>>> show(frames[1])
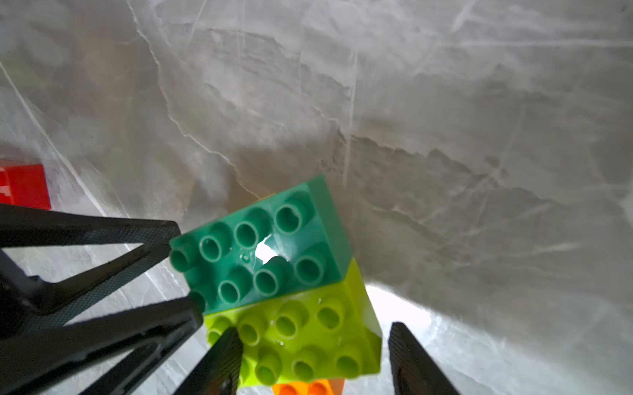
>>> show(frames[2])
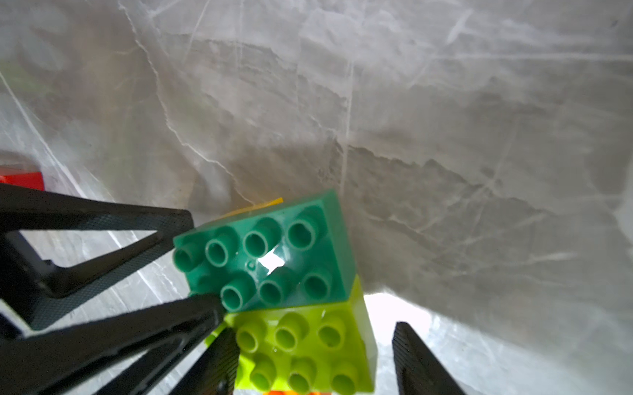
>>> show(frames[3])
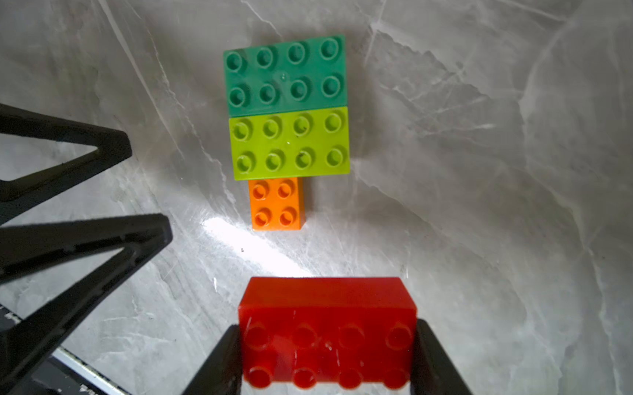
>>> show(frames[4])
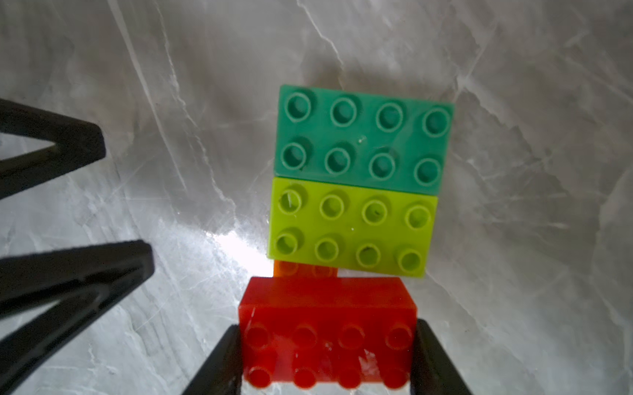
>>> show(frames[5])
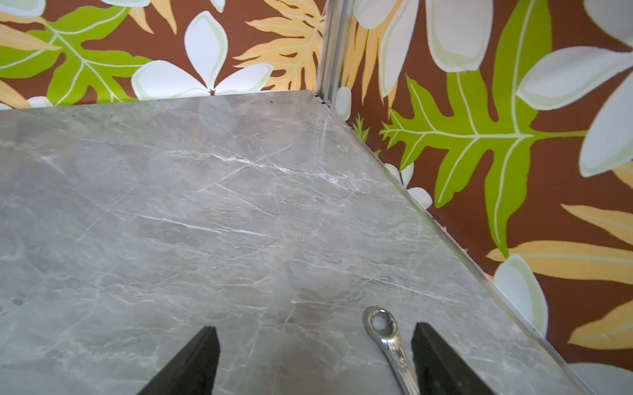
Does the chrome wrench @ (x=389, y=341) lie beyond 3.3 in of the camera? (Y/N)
Y.
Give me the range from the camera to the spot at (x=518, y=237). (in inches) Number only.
10
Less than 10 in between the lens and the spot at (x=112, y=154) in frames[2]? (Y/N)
Y.
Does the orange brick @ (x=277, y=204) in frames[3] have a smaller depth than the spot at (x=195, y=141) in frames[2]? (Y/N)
N.
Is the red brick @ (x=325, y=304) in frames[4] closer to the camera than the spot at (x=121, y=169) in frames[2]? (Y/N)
Y.
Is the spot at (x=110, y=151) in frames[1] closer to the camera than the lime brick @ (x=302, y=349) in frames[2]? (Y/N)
N.
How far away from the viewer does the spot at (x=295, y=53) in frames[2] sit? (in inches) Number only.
4
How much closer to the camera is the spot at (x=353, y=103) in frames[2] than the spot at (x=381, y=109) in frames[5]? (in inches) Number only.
12
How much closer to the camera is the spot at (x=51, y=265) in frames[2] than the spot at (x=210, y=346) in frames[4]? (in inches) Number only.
2
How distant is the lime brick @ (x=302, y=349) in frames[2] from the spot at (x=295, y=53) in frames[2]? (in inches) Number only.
4
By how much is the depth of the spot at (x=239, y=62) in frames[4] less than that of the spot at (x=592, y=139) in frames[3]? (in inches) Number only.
1
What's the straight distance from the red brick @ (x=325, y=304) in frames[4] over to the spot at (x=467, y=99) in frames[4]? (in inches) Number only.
5
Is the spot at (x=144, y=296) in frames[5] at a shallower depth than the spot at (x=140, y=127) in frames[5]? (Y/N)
Y.
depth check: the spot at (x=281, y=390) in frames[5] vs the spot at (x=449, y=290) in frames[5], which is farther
spot at (x=449, y=290) in frames[5]
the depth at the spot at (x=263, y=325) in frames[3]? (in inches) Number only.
3
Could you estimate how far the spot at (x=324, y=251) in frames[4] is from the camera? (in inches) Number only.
4
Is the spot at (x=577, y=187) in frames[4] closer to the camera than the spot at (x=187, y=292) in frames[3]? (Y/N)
Y.
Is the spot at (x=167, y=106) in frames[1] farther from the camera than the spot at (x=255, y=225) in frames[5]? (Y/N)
N.
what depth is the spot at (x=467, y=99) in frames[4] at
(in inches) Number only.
5
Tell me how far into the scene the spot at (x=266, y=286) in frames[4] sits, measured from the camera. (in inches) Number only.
4
